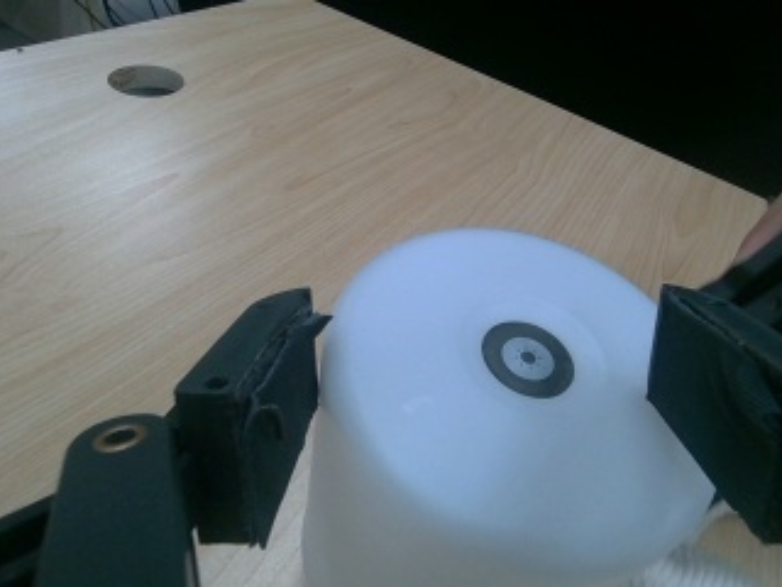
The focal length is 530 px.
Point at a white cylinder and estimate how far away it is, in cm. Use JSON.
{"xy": [509, 475], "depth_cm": 8.1}
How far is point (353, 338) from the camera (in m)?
0.094
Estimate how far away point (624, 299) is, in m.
0.123
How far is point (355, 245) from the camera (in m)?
0.301
